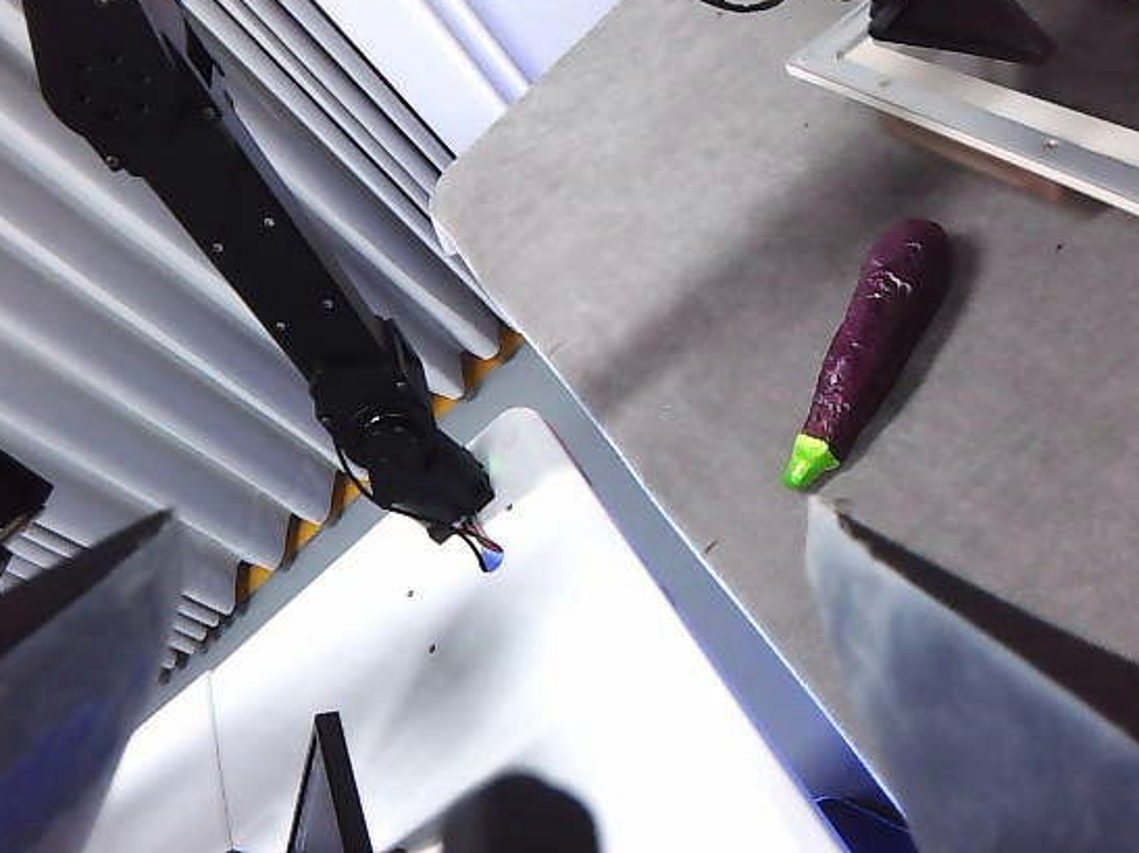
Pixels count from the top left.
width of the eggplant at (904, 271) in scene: 4 cm
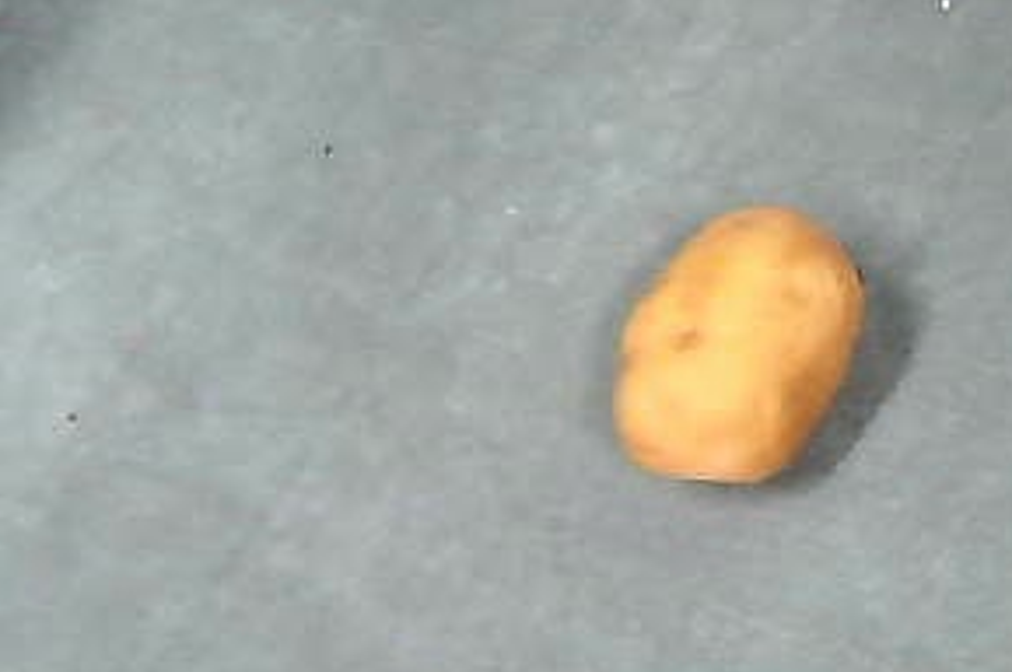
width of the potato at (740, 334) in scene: 6 cm
